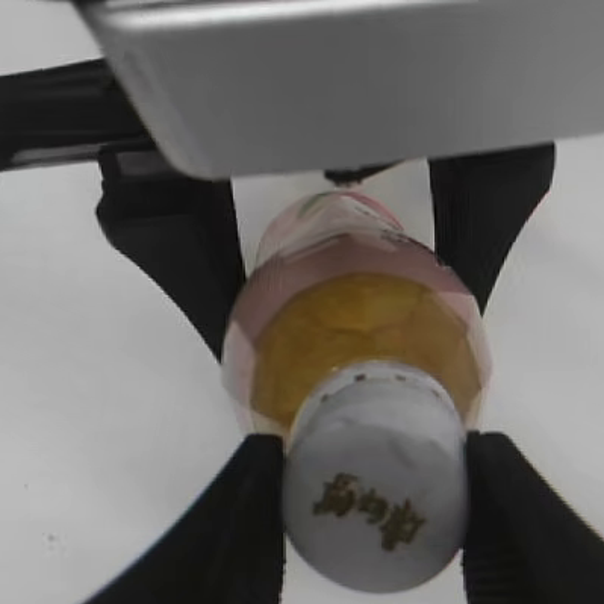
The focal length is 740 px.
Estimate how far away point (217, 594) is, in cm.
7.6
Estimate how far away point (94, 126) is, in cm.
17.2
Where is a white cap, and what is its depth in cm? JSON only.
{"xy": [376, 491], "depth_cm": 10.1}
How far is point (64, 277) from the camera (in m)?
0.302
